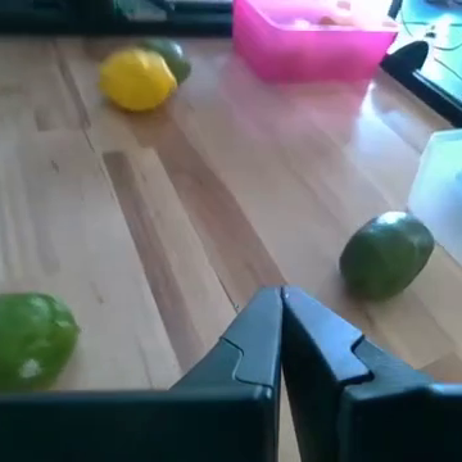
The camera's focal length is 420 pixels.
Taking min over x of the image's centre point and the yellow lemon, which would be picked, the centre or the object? The object
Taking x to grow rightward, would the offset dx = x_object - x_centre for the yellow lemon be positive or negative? Negative
